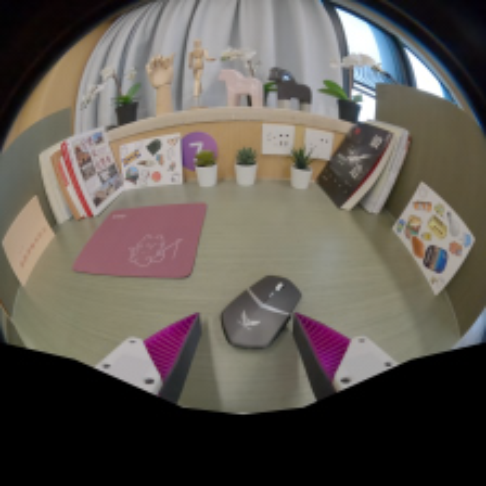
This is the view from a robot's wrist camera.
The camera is 20.1 centimeters above the table.
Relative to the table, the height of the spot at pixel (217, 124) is 16.5 centimeters.
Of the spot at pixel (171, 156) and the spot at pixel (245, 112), the spot at pixel (245, 112) is higher.
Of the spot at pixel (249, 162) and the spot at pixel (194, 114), the spot at pixel (194, 114) is higher.
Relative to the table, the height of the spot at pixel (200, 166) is 5.7 centimeters.
